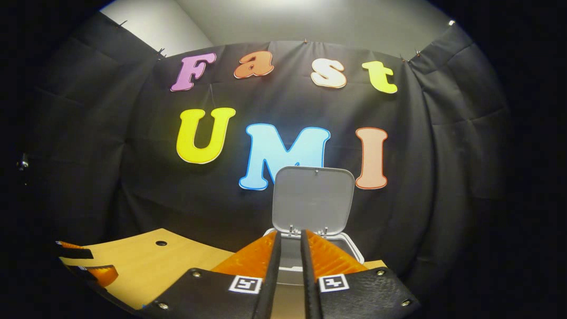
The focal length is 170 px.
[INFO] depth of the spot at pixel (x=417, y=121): 66.6 centimeters
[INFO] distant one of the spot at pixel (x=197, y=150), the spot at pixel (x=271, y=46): the spot at pixel (x=271, y=46)
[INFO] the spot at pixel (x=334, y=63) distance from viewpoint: 78.5 centimeters
